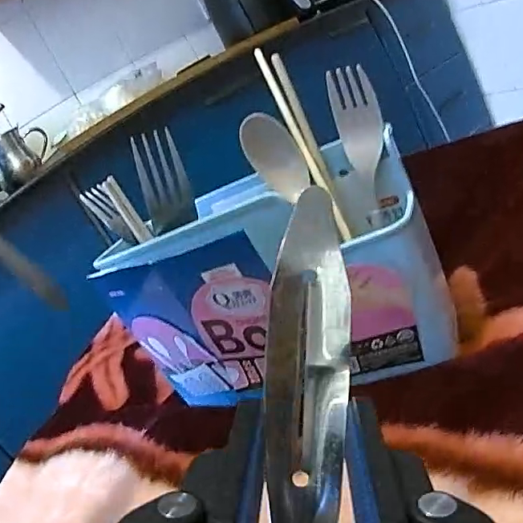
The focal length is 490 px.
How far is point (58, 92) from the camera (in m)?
1.135
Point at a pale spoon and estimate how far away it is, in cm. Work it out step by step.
Location: (273, 157)
Endpoints: (255, 170), (295, 142)
Size in pixels = sqrt((295 - 255)^2 + (170 - 142)^2) = 49 px
Actual size ≈ 2.8 cm
Distance = focal length * actual size / size in pixels = 490 * 2.8 / 49 = 28.0 cm
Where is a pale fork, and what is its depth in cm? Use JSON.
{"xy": [354, 123], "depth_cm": 25.2}
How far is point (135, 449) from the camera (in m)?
0.305
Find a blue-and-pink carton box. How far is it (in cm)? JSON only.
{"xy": [228, 304], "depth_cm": 24.5}
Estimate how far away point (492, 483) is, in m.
0.173
